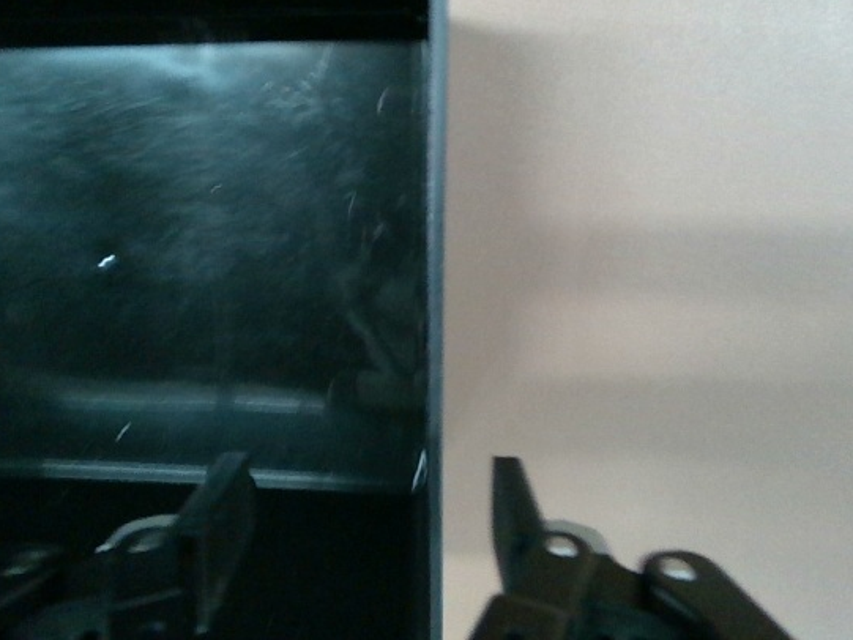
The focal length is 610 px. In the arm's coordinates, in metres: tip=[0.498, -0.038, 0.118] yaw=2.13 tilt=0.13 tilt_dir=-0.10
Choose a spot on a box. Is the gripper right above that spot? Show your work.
Box: at (193, 232)
Where the gripper would land: (406, 352)
Gap right in the image: about -0.090 m
Gap up in the image: about 0.052 m
Image right, in the arm's axes = (cos(yaw), sin(yaw)) = (cos(2.13), sin(2.13)) = (-0.531, 0.848)
Image up, in the arm's axes = (-sin(yaw), cos(yaw)) = (-0.848, -0.531)
Move = gap right * image right + gap up * image up = -0.090 * (-0.531, 0.848) + 0.052 * (-0.848, -0.531) = (0.004, -0.104) m
Target = tip + move = (0.498, -0.038) + (0.004, -0.104) = (0.502, -0.142) m
Distance to move = sqrt(0.004^2 + (-0.104)^2) = 0.104 m
Lined up (within 0.02 m)? 0.104 >= 0.02, so no
